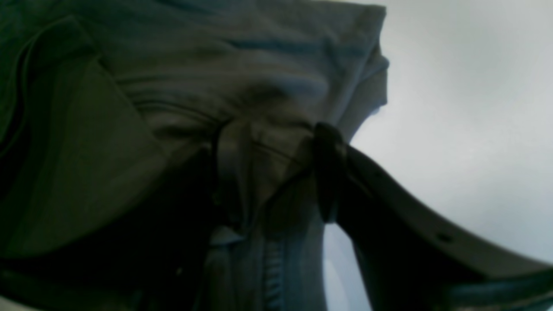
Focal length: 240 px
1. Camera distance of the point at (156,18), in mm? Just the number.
113
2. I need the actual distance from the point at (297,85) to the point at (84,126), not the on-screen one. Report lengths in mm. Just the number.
98
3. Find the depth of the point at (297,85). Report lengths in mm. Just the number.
115
